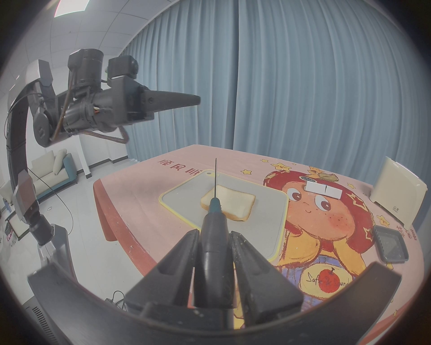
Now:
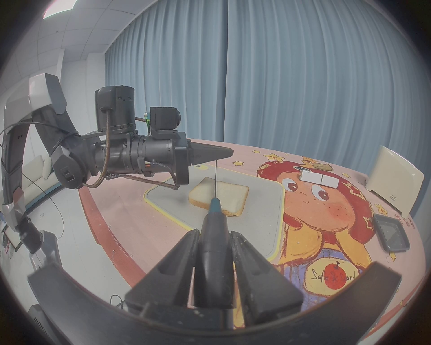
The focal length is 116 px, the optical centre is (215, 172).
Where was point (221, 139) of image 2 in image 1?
[231, 147]
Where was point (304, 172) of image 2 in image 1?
[308, 182]
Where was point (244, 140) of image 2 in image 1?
[253, 149]
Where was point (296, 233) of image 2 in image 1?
[296, 239]
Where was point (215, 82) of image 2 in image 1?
[226, 90]
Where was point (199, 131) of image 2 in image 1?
[209, 138]
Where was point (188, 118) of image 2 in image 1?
[199, 124]
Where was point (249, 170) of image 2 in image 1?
[256, 179]
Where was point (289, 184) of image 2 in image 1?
[294, 194]
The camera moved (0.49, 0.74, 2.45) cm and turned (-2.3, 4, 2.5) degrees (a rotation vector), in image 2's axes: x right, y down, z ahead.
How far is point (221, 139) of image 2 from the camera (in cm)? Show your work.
In image 1: (231, 147)
Lens distortion: small
With the camera's turn undone = (231, 147) rotated by (2.3, -4, -2.5) degrees = (222, 142)
Disparity in y = 142 - 139 = 3 px, too small to triangulate
Depth ≈ 109.2 cm
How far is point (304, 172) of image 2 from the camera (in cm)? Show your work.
In image 1: (308, 182)
Lens distortion: too large to triangulate
Depth ≈ 26.4 cm
